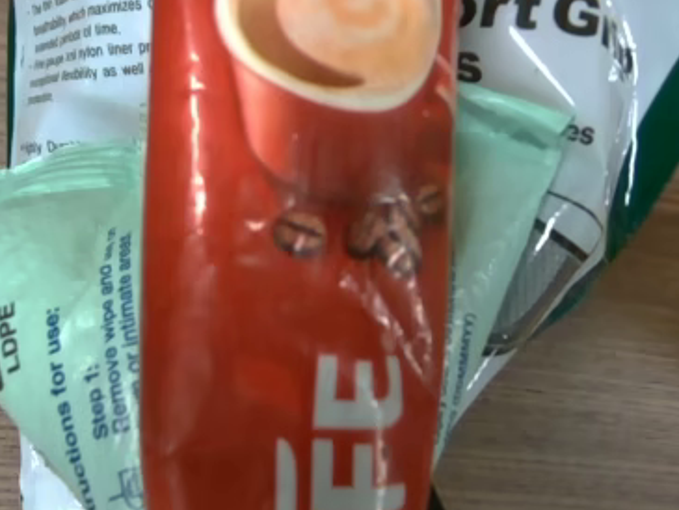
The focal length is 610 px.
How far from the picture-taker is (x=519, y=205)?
0.263 ft

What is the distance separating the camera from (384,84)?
6.7cm

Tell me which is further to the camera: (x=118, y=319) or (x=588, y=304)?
(x=588, y=304)

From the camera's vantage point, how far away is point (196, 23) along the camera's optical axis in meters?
0.064

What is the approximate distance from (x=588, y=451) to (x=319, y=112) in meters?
0.166

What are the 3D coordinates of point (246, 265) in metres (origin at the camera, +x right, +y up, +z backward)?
(-0.010, -0.001, -0.062)

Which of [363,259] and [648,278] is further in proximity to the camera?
[648,278]

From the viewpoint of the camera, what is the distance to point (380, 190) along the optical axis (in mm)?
65

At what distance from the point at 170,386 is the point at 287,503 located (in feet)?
0.055

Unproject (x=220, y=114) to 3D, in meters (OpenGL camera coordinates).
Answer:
(-0.013, 0.015, -0.063)

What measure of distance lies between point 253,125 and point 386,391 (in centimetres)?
3.1

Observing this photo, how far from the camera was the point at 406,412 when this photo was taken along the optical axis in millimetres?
64

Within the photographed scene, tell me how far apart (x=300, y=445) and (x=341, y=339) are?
0.038 feet

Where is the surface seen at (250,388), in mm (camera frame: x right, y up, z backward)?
(-9, -13, -60)

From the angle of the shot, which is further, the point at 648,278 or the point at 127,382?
the point at 648,278

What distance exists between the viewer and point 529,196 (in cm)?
8.1

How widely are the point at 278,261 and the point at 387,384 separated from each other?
17 mm

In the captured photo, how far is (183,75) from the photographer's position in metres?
0.063

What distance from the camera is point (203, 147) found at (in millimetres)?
62

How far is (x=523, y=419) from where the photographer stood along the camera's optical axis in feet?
0.609

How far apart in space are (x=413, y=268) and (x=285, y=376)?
0.018 meters
